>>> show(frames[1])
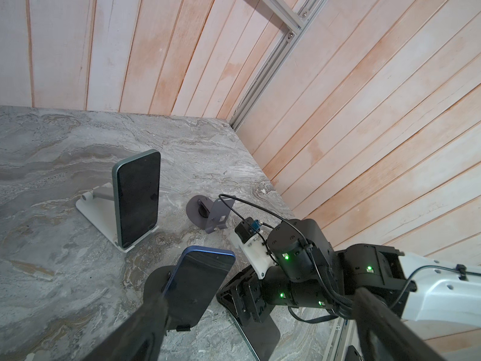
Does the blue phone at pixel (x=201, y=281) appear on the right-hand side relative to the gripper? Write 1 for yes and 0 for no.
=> 0
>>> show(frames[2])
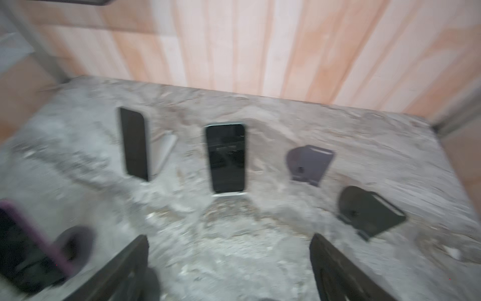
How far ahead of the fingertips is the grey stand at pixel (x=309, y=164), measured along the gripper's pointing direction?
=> 217 mm.
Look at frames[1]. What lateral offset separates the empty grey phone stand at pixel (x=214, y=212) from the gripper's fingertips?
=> 99 mm left.
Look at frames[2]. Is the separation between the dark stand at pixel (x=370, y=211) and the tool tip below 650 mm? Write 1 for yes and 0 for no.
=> 1
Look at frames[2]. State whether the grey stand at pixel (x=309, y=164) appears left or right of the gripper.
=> Right.
